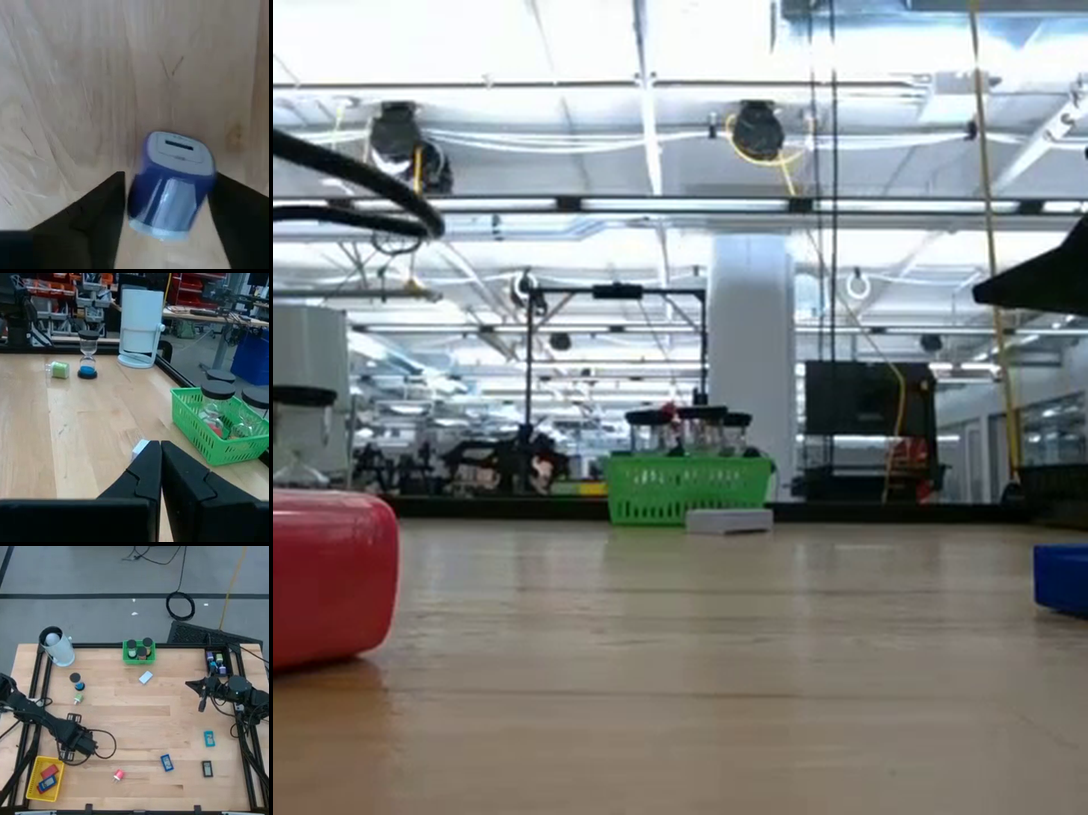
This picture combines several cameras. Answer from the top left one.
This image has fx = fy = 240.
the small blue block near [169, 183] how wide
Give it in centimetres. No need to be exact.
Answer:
3 cm
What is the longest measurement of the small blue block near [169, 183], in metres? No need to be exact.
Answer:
0.04 m
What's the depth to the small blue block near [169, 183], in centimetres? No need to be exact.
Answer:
9 cm
